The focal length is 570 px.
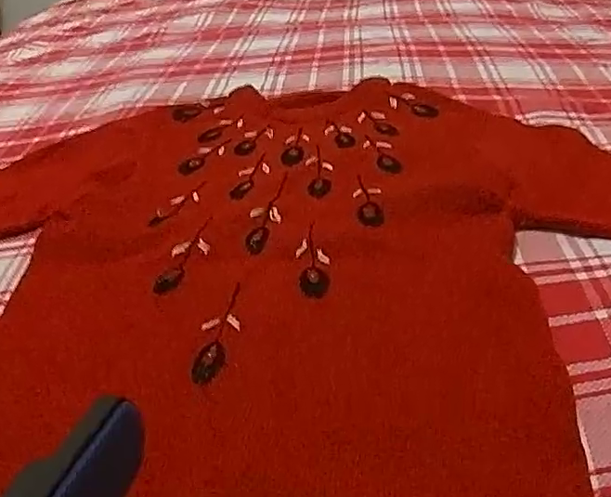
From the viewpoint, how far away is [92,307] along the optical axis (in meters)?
0.350

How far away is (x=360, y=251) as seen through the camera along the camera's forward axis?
0.364 metres

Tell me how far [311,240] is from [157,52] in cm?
53.5

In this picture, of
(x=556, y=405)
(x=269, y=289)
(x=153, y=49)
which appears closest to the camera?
(x=556, y=405)

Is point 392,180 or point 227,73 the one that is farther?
point 227,73

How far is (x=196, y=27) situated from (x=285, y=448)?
778mm

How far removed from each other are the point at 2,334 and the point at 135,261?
0.107m

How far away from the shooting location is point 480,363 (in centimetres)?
27.9

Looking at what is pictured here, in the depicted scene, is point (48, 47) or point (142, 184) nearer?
point (142, 184)

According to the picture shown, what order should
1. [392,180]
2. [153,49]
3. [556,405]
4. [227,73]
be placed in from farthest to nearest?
[153,49], [227,73], [392,180], [556,405]

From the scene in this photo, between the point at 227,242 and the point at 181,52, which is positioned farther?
the point at 181,52

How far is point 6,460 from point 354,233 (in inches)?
10.22

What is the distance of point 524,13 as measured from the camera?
2.675 ft

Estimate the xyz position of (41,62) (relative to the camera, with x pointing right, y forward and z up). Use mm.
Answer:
(-438, 828, 294)

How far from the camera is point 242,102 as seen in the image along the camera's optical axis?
56.4 cm

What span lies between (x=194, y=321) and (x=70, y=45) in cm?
77.2

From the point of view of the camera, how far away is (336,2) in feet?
3.040

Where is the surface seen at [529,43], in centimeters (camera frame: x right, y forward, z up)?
(29.6, 69.2, 27.7)

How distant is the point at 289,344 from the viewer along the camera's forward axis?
1.014 ft

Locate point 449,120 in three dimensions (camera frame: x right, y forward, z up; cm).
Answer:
(13.0, 49.9, 11.7)

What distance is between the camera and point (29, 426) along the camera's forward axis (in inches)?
10.97

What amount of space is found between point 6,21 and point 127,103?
2.192 metres

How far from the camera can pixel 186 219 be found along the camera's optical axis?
1.375 feet
